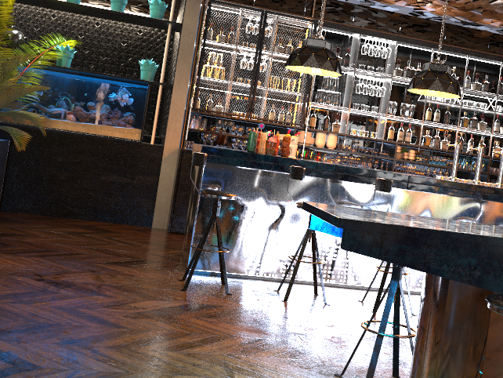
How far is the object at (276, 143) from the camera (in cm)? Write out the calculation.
Endpoints: (276, 130), (275, 156)
True size ≈ 26.0 cm
Size in pixels = √((276 - 275)² + (156 - 130)²) = 26 px
Focal length ≈ 690 px
Distance from the camera = focal length × true size / size in pixels = 690 × 26.0 / 26 = 690.0 cm
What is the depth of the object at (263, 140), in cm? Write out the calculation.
Endpoints: (264, 130), (259, 154)
True size ≈ 23.5 cm
Size in pixels = √((264 - 259)² + (154 - 130)²) = 25 px
Distance from the camera = focal length × true size / size in pixels = 690 × 23.5 / 25 = 648.6 cm
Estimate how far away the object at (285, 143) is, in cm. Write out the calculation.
Endpoints: (288, 130), (285, 157)
True size ≈ 26.7 cm
Size in pixels = √((288 - 285)² + (157 - 130)²) = 27 px
Distance from the camera = focal length × true size / size in pixels = 690 × 26.7 / 27 = 682.3 cm
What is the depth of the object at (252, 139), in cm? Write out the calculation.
Endpoints: (252, 129), (250, 152)
True size ≈ 22.0 cm
Size in pixels = √((252 - 250)² + (152 - 129)²) = 23 px
Distance from the camera = focal length × true size / size in pixels = 690 × 22.0 / 23 = 660.0 cm
